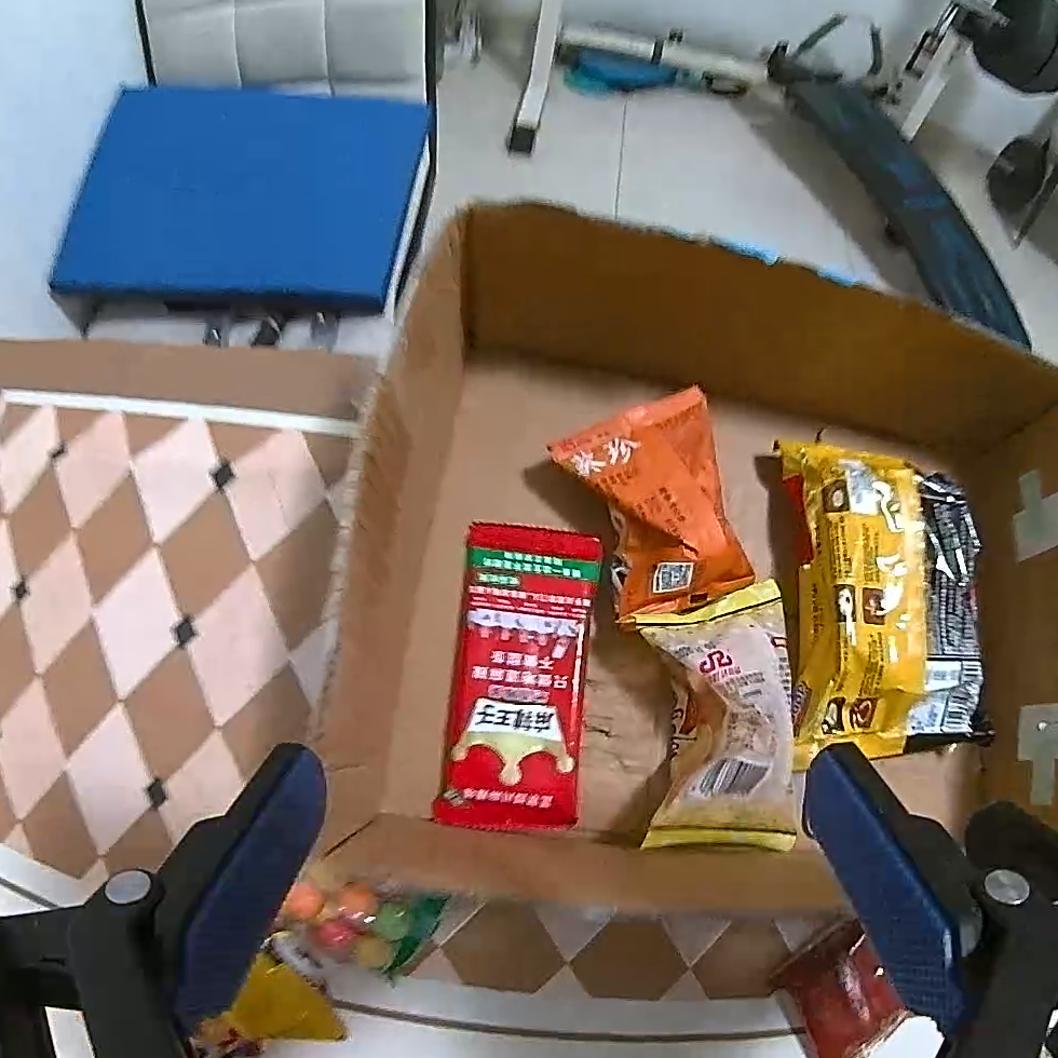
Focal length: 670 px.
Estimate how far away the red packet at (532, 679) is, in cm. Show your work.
Real size: about 5.1 cm
Opposite edges: (455, 672), (583, 684)
Size in pixels = sqrt((583 - 455)^2 + (684 - 672)^2) = 129 px
Distance from the camera = focal length * real size / size in pixels = 670 * 5.1 / 129 = 26.5 cm
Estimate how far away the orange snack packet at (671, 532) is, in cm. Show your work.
Real size: about 8.8 cm
Opposite edges: (621, 413), (701, 604)
Size in pixels = sqrt((701 - 621)^2 + (604 - 413)^2) = 207 px
Distance from the camera = focal length * real size / size in pixels = 670 * 8.8 / 207 = 28.5 cm
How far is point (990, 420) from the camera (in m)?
0.291
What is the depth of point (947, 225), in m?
1.309
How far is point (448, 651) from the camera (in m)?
0.272
